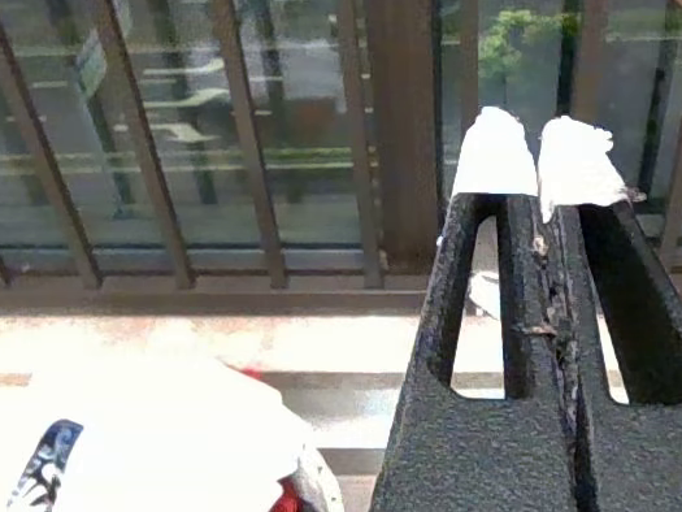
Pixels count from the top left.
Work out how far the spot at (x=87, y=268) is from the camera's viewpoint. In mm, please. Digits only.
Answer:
1227
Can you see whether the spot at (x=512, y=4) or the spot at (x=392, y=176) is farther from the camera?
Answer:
spot at (x=392, y=176)
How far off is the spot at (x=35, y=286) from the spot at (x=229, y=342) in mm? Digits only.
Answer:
291
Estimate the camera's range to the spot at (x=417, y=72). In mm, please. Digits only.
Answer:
926
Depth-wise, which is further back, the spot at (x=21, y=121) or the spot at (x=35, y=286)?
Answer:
spot at (x=35, y=286)
